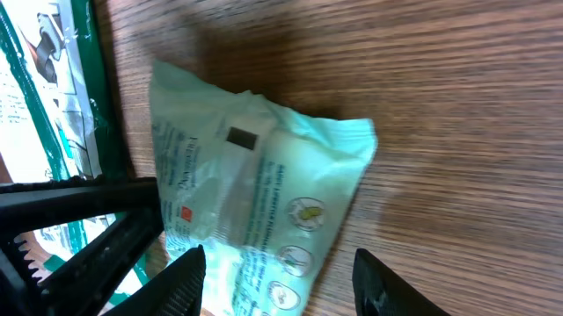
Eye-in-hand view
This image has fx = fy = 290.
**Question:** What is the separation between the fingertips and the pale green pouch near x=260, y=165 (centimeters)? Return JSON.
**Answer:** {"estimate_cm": 3.3}

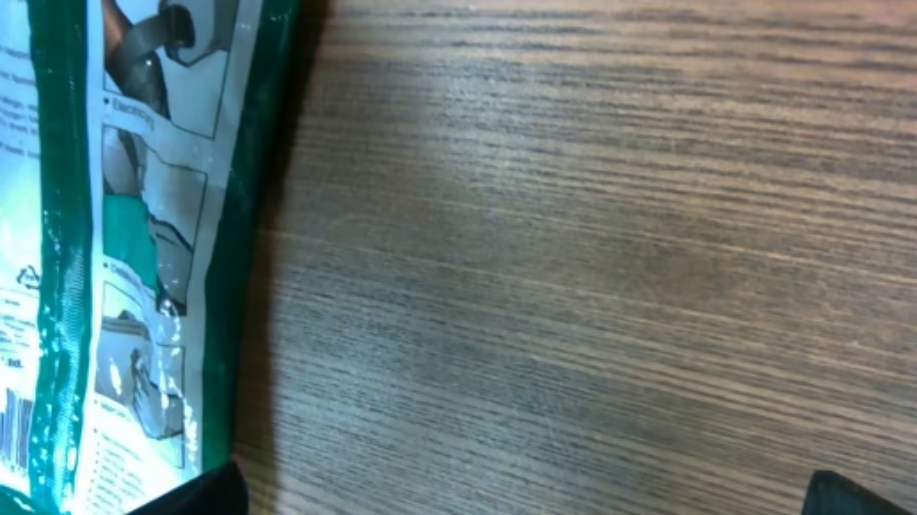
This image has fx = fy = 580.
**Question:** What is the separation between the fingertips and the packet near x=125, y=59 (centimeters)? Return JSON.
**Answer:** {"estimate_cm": 14.7}

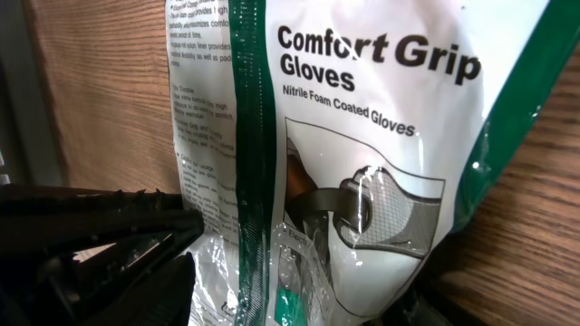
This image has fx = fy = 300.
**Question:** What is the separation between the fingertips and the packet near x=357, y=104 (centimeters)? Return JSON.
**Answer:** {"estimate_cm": 5.9}

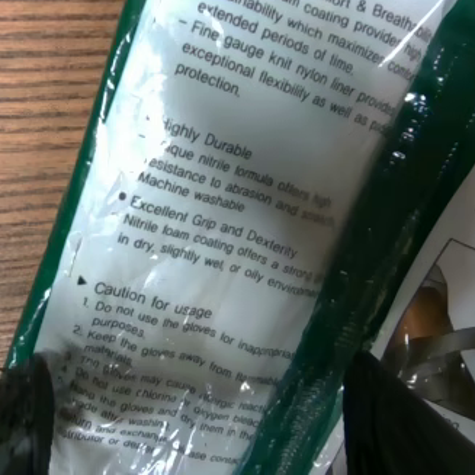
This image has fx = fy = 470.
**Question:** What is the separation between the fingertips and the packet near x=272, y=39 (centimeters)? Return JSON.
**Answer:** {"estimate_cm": 6.6}

